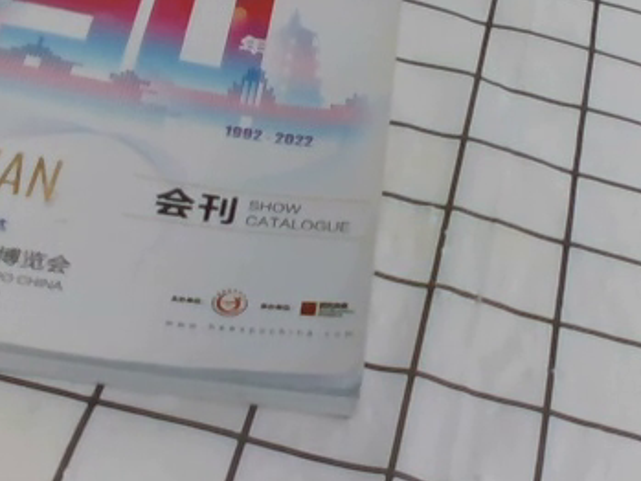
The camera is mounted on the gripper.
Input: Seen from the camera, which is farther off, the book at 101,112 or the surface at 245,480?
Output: The book at 101,112
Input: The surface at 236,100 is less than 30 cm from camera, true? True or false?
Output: False
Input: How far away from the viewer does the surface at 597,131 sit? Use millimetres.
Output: 480 mm
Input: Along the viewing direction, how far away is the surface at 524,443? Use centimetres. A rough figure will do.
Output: 38 cm
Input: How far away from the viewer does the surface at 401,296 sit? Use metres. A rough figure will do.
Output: 0.41 m
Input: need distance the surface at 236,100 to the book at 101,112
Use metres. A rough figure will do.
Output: 0.05 m
